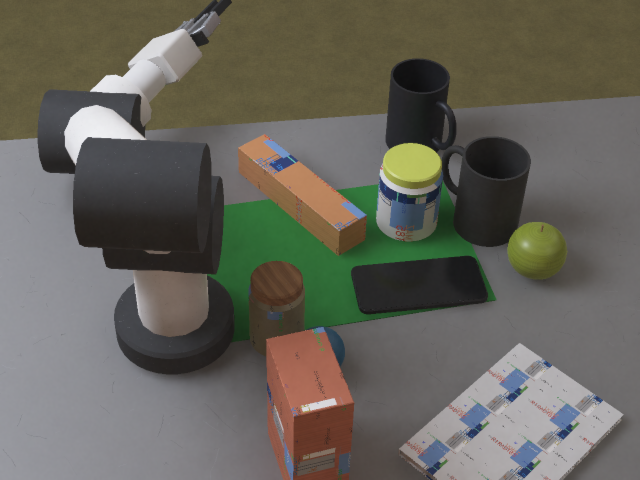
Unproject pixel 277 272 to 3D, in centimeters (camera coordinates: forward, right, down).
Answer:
(123.4, -4.6, 3.5)

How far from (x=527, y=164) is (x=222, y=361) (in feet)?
1.429

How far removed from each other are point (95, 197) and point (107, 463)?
31.7cm

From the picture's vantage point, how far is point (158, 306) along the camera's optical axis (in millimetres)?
1223

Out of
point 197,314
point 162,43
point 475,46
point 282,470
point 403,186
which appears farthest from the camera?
point 475,46

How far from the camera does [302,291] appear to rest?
4.062ft

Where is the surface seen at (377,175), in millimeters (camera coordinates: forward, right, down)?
(1509, 76, -86)

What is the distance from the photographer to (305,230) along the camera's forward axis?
1.430 meters

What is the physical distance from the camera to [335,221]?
137.8 cm

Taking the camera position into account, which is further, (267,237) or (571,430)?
(267,237)

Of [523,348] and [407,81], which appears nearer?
[523,348]

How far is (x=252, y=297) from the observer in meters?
1.231

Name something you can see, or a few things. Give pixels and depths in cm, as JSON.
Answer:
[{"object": "jar", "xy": [275, 302], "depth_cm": 121.2}, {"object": "mug", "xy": [419, 108], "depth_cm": 147.4}]

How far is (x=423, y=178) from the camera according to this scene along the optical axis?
4.420 ft

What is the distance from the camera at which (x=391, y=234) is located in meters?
1.411

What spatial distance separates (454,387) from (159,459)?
1.089 feet

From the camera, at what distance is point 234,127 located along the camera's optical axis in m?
1.574

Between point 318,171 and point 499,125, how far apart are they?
27.4 centimetres
